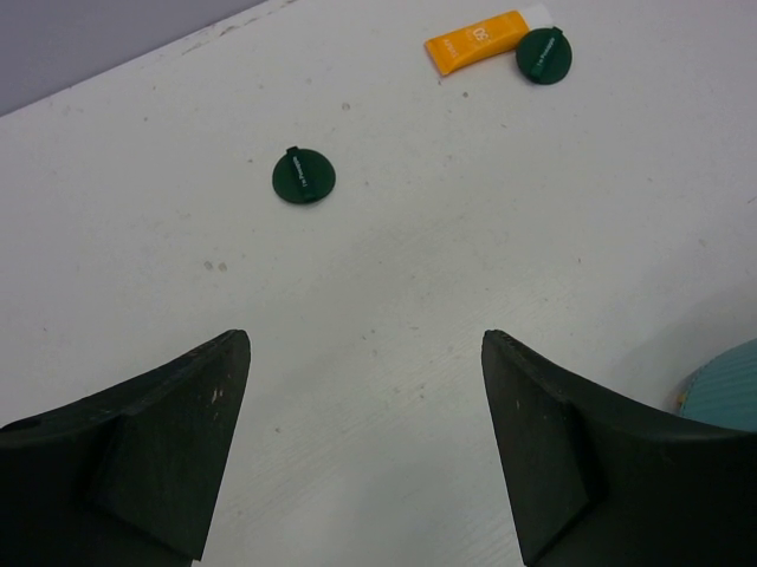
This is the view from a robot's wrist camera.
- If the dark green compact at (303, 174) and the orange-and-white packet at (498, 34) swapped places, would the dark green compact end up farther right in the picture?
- yes
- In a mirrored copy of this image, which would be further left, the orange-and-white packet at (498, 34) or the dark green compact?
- the orange-and-white packet
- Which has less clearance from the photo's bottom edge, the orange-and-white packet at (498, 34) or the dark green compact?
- the dark green compact
